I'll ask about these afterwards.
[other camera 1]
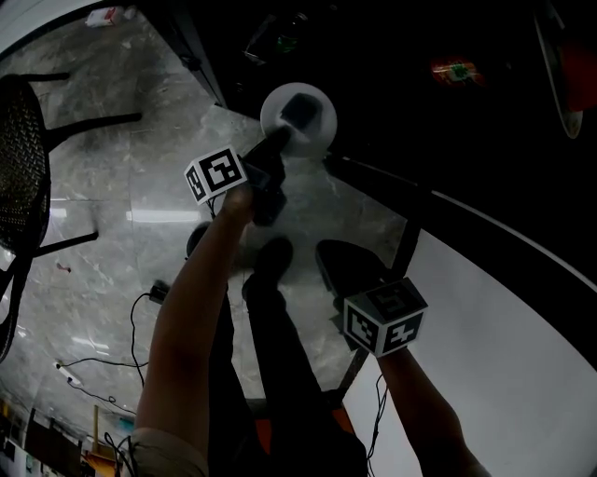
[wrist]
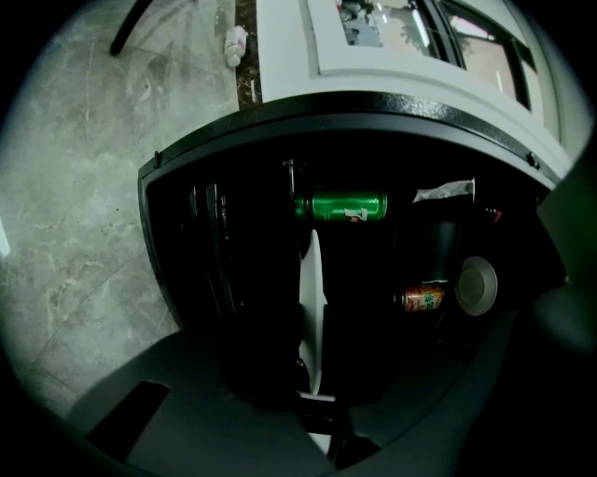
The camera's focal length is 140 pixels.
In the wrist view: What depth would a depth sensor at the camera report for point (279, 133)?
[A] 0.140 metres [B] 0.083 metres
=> B
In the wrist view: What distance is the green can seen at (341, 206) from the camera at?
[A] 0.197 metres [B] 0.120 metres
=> A
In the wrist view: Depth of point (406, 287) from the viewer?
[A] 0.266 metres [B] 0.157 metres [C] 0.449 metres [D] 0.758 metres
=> A
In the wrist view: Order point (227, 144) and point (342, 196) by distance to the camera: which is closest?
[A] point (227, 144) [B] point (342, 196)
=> A
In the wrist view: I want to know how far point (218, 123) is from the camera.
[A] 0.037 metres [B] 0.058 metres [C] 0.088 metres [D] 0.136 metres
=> C
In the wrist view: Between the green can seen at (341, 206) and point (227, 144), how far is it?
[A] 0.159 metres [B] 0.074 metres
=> A
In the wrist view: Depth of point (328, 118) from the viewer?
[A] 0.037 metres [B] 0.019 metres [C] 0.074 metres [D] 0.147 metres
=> C
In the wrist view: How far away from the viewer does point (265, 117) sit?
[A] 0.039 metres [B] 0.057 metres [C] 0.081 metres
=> C
